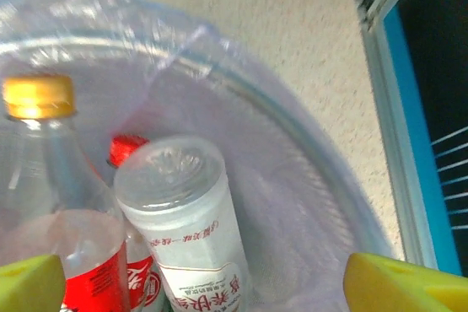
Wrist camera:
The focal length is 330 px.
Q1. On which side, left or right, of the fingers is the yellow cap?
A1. left

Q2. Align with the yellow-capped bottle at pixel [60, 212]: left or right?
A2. left

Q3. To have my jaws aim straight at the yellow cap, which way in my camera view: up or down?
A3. up

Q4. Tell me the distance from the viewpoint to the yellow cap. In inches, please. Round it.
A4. 6

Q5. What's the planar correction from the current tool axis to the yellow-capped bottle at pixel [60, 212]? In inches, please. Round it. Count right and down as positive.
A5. (-3, 1)

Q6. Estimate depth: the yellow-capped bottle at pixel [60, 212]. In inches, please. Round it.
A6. 6

